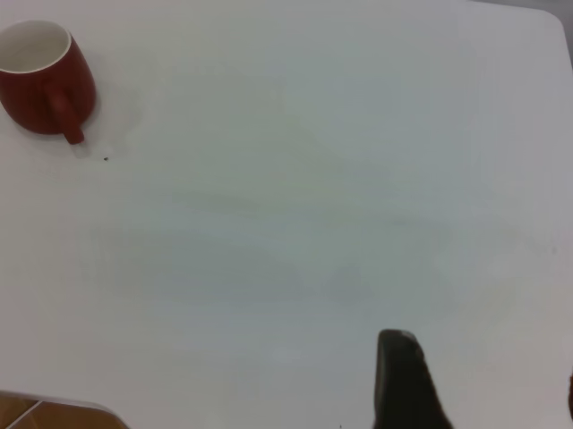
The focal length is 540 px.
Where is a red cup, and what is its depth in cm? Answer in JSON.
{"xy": [47, 79], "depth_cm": 51.1}
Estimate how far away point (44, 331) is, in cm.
46.6
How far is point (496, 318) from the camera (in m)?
0.479
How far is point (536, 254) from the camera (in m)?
0.512
